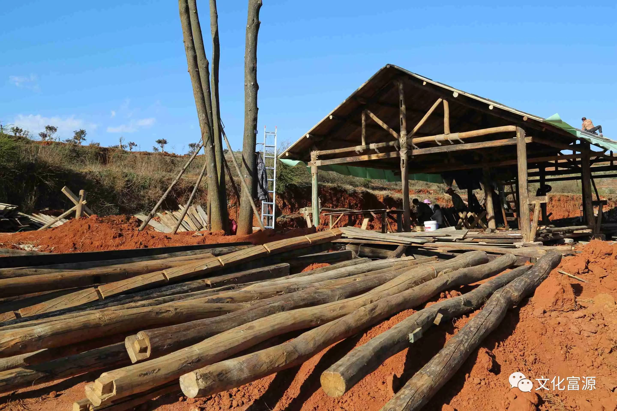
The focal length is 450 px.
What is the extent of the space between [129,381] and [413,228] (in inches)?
513

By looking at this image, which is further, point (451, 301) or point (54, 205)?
point (54, 205)

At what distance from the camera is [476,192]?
105 ft

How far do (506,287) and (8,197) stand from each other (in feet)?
50.3

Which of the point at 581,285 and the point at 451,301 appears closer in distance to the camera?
the point at 451,301

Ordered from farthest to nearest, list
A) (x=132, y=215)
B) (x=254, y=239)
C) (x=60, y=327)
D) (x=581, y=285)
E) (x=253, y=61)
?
(x=132, y=215) → (x=253, y=61) → (x=254, y=239) → (x=581, y=285) → (x=60, y=327)

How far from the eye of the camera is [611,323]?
4.67 m

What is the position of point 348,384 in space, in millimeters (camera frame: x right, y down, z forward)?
(251, 1133, 2818)

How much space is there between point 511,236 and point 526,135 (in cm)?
298

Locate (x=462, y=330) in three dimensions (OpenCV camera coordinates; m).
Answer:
(1.38, 1.12, 4.00)

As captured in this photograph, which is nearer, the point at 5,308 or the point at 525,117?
the point at 5,308

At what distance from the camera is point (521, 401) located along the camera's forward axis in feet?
11.2

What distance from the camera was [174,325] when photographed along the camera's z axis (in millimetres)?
3381

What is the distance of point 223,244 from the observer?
6988mm

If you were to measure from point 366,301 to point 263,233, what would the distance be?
18.8ft

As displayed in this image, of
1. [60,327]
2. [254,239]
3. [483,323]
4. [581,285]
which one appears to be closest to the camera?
[60,327]

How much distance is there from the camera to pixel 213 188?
10.6 m

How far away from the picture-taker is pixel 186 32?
10742 mm

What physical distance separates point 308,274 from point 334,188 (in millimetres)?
17165

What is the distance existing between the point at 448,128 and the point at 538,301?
6517mm

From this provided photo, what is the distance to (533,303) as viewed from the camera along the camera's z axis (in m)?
5.15

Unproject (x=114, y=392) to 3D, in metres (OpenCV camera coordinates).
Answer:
(-1.15, 1.11, 2.65)

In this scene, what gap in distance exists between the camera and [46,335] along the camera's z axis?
3188 millimetres
